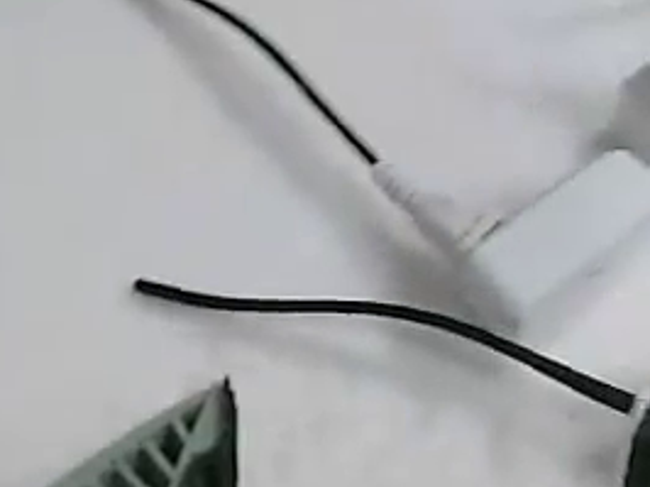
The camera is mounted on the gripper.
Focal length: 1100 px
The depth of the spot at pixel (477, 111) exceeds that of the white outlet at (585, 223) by 2 inches.
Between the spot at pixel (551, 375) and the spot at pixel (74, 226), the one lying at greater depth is the spot at pixel (74, 226).
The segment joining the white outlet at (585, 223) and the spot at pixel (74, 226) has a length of 5 inches.
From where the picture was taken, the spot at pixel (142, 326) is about 11 inches away.
